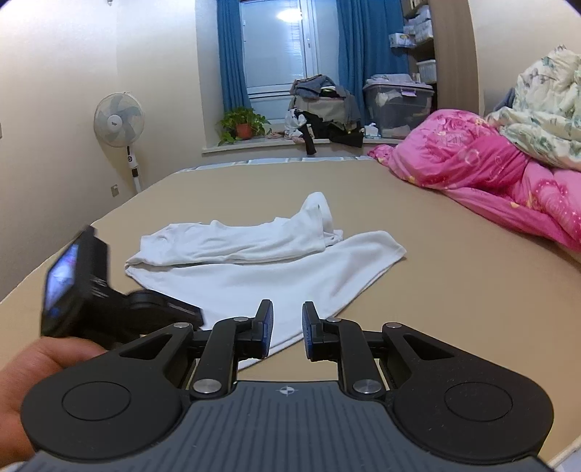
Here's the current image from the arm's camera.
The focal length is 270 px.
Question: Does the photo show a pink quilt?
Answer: Yes.

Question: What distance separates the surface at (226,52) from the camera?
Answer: About 218 cm.

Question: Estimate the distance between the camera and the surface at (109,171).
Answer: About 187 cm.

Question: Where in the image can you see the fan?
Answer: (118,123)

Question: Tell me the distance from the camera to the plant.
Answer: About 225 cm.

